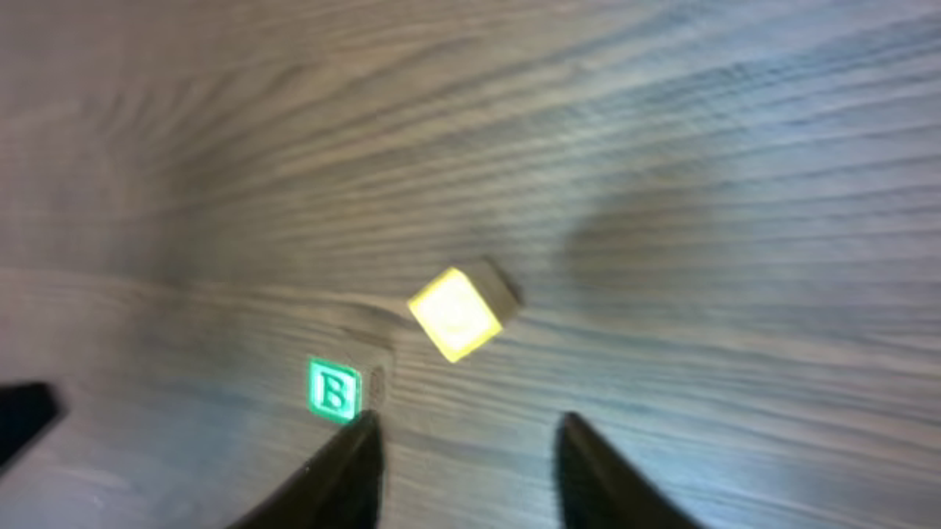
Q1. Distance between end-effector fingertips and the block located at (465, 306)? Give it in cm. Format: JSON
A1. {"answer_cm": 10.0}

